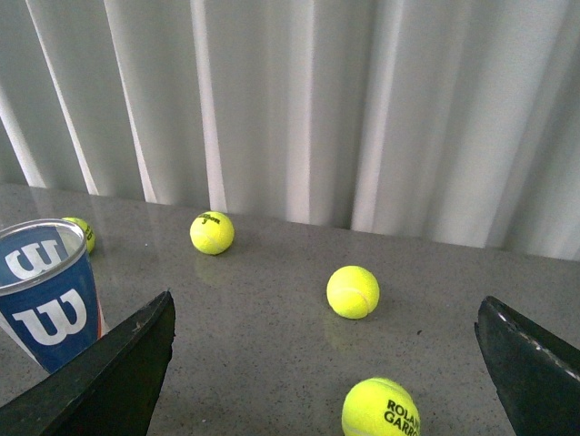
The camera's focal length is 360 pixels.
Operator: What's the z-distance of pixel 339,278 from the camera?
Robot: 18.1 in.
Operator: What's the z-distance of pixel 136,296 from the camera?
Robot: 19.9 in.
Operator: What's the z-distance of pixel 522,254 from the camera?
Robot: 24.5 in.
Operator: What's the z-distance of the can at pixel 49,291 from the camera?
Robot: 8.9 in.
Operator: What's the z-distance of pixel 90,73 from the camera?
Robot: 25.0 in.
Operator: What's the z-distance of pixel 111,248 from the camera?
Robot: 23.8 in.
